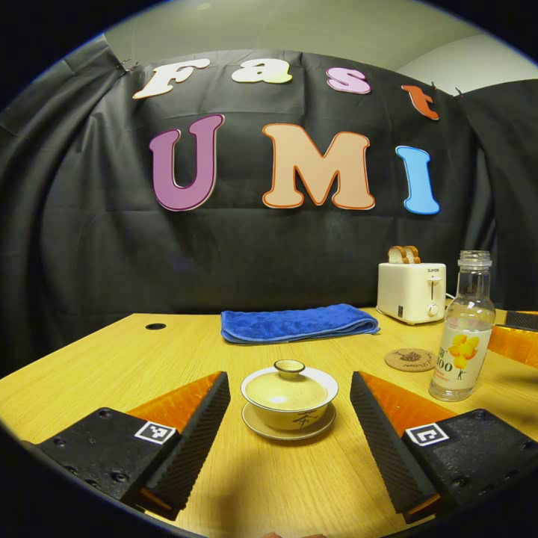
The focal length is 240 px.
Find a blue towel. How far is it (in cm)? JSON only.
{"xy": [251, 327], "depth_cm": 48.5}
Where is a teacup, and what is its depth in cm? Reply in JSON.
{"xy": [288, 391], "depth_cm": 17.3}
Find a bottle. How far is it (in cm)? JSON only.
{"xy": [470, 311], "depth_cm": 18.7}
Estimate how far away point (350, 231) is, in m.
0.672
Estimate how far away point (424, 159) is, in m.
0.646
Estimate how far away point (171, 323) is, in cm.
57.7
